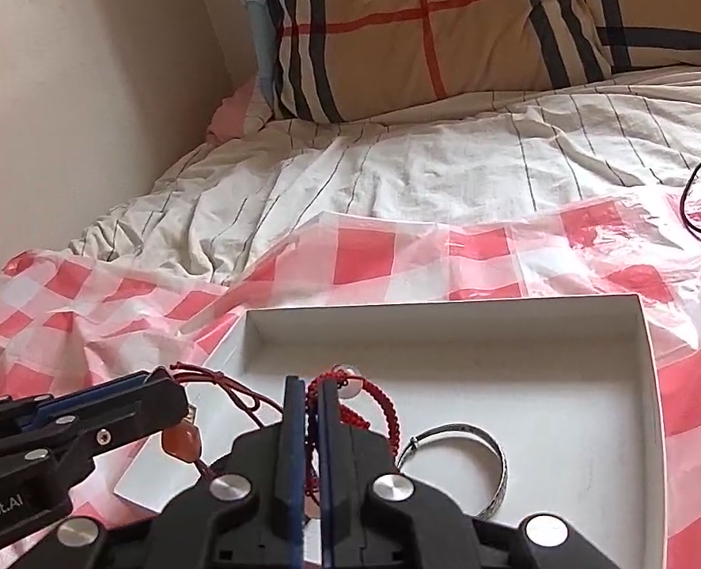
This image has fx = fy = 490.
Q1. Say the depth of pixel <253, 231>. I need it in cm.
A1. Roughly 64.4 cm.

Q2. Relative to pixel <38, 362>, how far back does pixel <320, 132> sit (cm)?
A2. Roughly 48.3 cm.

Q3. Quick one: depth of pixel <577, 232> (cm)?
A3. Roughly 40.7 cm.

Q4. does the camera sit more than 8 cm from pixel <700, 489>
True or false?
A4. True.

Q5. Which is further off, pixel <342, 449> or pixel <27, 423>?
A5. Pixel <27, 423>.

